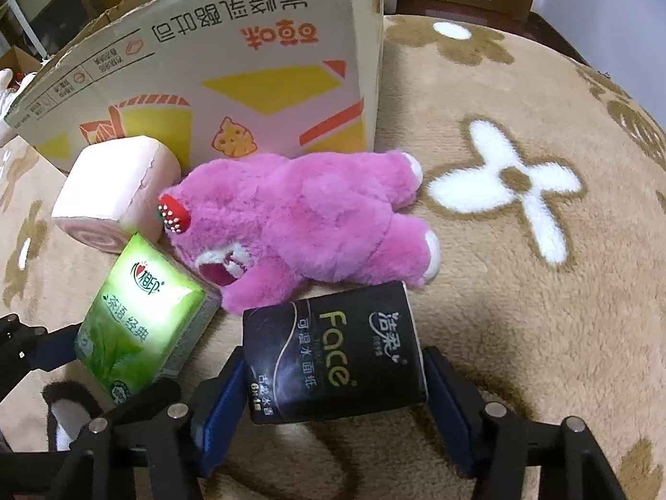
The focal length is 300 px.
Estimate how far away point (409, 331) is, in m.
0.097
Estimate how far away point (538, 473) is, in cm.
8.9
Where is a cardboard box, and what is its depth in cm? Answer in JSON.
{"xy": [224, 58], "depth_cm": 7.9}
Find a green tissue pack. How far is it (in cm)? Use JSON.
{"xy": [141, 327], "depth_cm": 10.1}
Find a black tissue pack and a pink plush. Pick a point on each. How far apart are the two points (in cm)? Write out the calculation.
Black tissue pack: pixel (344, 353), depth ~ 9.6 cm
Pink plush: pixel (261, 223), depth ~ 10.5 cm
Difference in the image plane ~ 5.4 cm
Depth difference = 10.5 - 9.6 = 0.9 cm
Straight-line distance = sqrt(difference in the image plane**2 + depth difference**2) = sqrt(5.4**2 + 0.9**2) = 5.5 cm
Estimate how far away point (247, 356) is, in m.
0.101
